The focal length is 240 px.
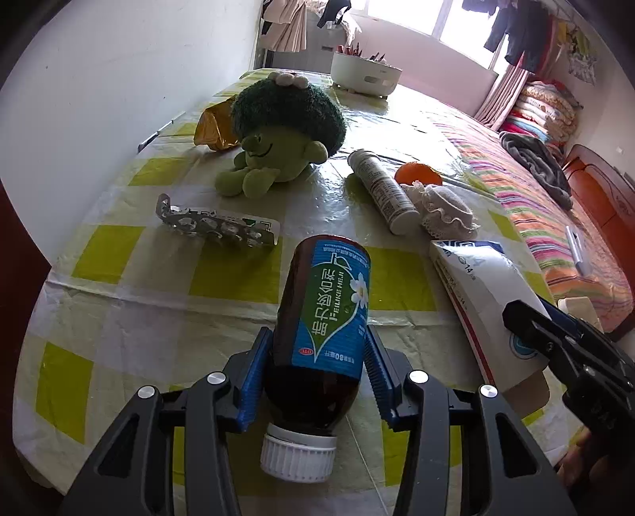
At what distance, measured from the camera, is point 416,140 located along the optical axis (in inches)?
15.63

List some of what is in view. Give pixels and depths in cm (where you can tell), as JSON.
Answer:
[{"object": "brown medicine bottle", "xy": [326, 317], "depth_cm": 9.6}, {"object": "broccoli plush toy", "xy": [281, 131], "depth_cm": 16.8}, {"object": "empty silver blister pack", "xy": [214, 226], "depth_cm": 15.0}, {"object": "checked tablecloth", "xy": [131, 286], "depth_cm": 12.7}, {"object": "wall", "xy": [99, 79]}, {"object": "white tube", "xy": [380, 190], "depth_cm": 20.5}]

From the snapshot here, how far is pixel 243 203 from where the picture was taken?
19.1cm

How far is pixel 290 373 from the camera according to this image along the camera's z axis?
0.283 ft

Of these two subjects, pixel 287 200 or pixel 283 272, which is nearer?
pixel 283 272

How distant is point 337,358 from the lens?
3.51 inches

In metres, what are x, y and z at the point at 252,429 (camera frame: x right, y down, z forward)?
(-0.032, 0.078, 0.098)

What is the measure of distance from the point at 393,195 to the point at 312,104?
0.338 ft

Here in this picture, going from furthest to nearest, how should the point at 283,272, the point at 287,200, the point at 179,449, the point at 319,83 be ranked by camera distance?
the point at 319,83 > the point at 287,200 > the point at 283,272 > the point at 179,449

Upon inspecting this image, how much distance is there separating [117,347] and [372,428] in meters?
0.152

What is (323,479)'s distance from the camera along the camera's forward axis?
6.8 cm

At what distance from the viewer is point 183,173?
20.4cm

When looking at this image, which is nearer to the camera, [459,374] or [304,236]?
[459,374]

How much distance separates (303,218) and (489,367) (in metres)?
0.176

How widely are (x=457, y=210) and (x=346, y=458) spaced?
0.662ft

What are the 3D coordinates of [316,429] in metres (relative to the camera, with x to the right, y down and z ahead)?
(0.000, 0.063, 0.082)

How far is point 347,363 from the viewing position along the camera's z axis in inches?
3.54

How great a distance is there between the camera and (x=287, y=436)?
7.5 cm
